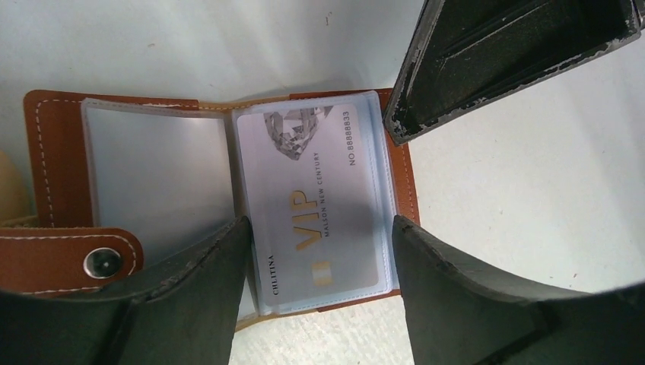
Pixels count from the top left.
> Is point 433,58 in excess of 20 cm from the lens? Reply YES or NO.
NO
